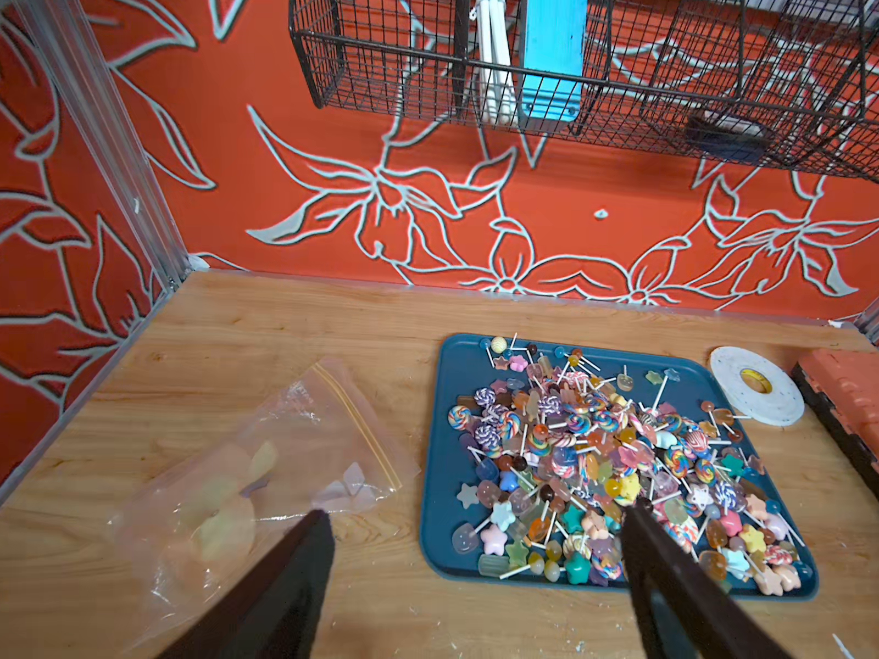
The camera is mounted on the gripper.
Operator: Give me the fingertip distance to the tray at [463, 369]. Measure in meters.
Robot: 0.378 m
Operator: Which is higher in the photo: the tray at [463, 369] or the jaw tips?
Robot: the tray at [463, 369]
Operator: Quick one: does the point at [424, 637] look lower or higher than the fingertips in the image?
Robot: lower
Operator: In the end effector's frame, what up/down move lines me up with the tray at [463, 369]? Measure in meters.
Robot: down: 0.180 m
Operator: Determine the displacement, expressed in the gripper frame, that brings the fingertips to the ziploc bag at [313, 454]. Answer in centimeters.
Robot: left: 15.2 cm; down: 18.2 cm; forward: 20.0 cm
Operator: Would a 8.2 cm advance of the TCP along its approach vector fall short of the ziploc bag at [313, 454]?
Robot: yes
